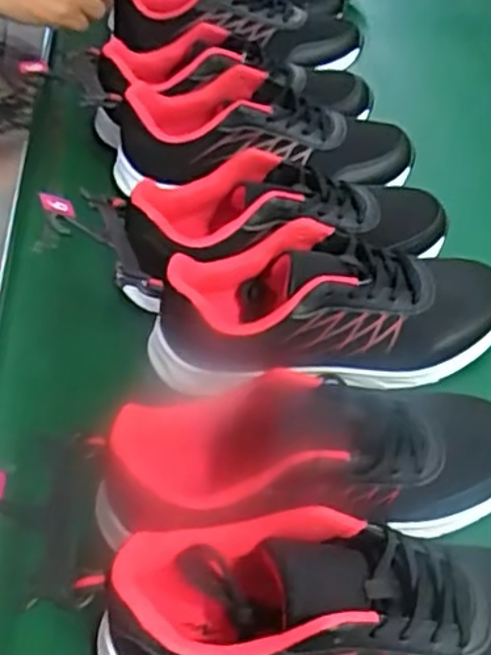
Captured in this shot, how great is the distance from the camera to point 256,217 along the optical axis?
57.2 cm

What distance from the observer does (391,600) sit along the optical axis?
1.220 feet

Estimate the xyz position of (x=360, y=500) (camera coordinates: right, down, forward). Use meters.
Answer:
(0.066, 0.099, 0.431)

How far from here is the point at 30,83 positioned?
2.559 feet

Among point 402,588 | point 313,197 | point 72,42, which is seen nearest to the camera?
point 402,588

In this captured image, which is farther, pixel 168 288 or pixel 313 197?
pixel 313 197

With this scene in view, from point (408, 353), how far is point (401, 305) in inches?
1.38

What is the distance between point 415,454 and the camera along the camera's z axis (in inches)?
17.33

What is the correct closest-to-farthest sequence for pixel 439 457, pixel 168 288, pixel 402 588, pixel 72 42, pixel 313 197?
pixel 402 588 → pixel 439 457 → pixel 168 288 → pixel 313 197 → pixel 72 42

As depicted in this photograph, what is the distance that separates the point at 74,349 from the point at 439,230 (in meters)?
0.321

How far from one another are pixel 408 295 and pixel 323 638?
0.271m

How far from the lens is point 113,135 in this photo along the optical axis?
0.766m

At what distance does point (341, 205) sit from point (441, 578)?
1.025ft

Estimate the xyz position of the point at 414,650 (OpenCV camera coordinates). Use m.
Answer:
(0.082, 0.158, 0.361)

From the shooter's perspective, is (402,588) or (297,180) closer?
(402,588)

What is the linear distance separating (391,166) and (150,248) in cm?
24.7

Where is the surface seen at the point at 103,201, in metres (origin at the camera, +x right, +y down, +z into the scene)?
(-0.103, -0.090, 0.570)

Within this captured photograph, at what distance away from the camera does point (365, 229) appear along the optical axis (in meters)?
0.606

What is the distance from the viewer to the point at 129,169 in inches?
27.76

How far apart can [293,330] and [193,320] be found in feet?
0.223

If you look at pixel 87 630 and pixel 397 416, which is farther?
pixel 397 416

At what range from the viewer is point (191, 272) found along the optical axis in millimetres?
555

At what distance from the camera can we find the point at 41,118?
0.794 metres
